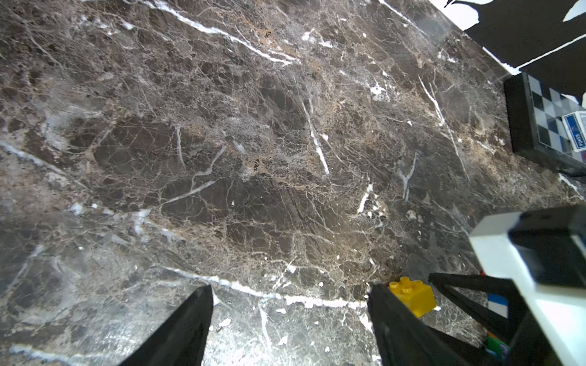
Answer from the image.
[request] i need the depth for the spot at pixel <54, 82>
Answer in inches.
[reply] 6.6 in
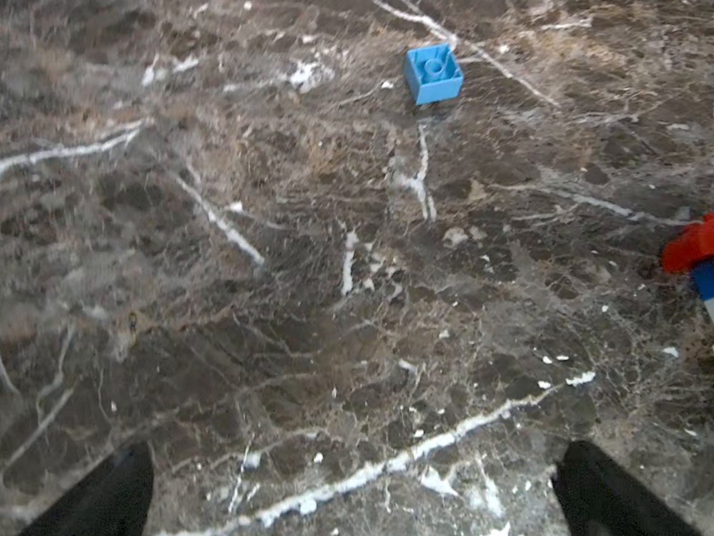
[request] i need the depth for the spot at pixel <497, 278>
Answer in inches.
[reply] 10.5 in
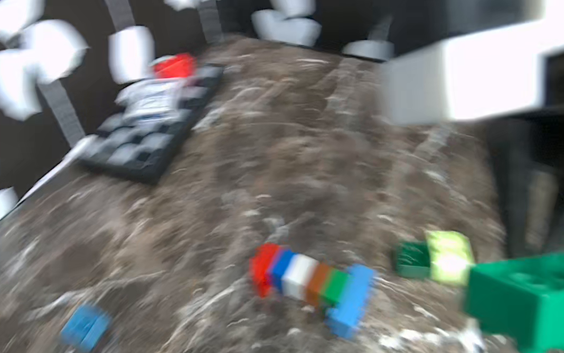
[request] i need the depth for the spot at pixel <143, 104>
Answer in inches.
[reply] 22.5 in
